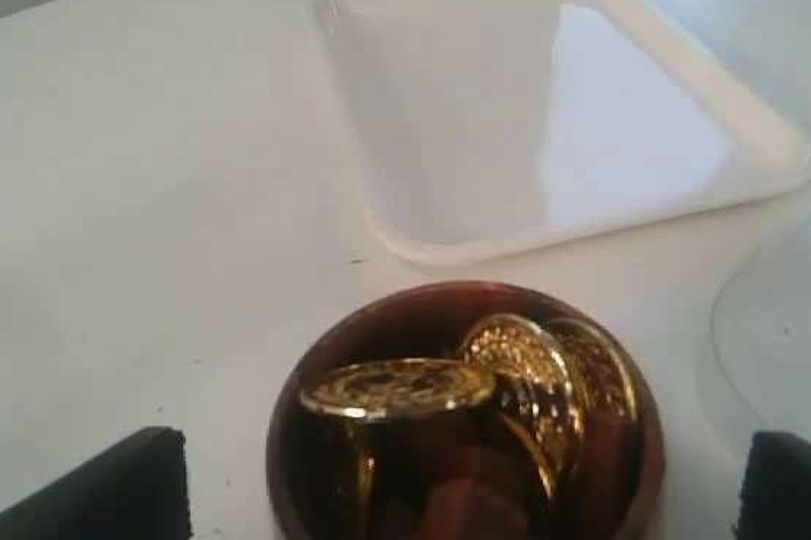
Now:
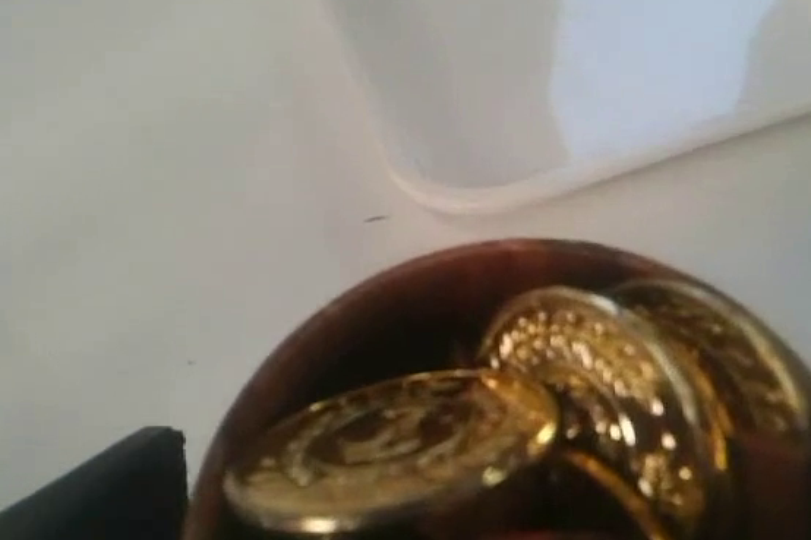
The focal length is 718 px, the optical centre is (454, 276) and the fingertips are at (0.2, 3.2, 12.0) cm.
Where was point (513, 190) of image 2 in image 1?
[470, 248]
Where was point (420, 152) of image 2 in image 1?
[399, 213]
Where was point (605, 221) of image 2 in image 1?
[543, 277]
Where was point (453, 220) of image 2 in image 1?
[420, 267]
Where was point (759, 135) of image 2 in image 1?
[671, 222]
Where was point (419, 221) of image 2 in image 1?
[392, 266]
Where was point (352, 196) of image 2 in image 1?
[339, 244]
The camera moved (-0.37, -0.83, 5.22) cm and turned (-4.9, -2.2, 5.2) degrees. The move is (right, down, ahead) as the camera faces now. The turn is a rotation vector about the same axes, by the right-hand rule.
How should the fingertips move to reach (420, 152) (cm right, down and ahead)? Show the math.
Same point in image 1: (399, 213)
Lens distortion: small
Corrected for the turn = (399, 213) rotated by (4.9, 2.2, -5.2) degrees = (418, 155)
Disparity in y = 155 - 152 = 3 px, too small to triangulate
Depth: about 22.1 cm
Right of the camera = (x - centre x) * depth / focal length = (420 - 454) * 22.1 / 718 = -1.0 cm
Down from the camera = (y - centre y) * depth / focal length = (152 - 276) * 22.1 / 718 = -3.8 cm
Offset = (right, down, depth) - fingertips = (-1.0, -3.8, 22.1) - (0.2, 3.2, 12.0) = (-1.2, -7.0, 10.1) cm
Would closing now pinch that exact spot? no
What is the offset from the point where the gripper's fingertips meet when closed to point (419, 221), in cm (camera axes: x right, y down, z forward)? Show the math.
Same point in image 1: (392, 266)
Lens distortion: small
Corrected for the turn = (392, 266) rotated by (4.9, 2.2, -5.2) degrees = (416, 209)
Disparity in y = 209 - 221 = -12 px
Pixels from centre = 209 - 276 = -67 px
Depth = (focal length * move down - pixels from centre * move ahead) / disparity = (718 * (-0.83) - (-67) * 5.22) / (-12) = (-595.94 - (-349.74)) / (-12) = -246.2 / (-12) = 20.5 cm
Right of the camera = (x - centre x) * depth / focal length = (419 - 454) * 20.5 / 718 = -1.0 cm
Down from the camera = (y - centre y) * depth / focal length = (221 - 276) * 20.5 / 718 = -1.6 cm
Offset = (right, down, depth) - fingertips = (-1.0, -1.6, 20.5) - (0.2, 3.2, 12.0) = (-1.2, -4.8, 8.5) cm
Would closing now pinch that exact spot? no
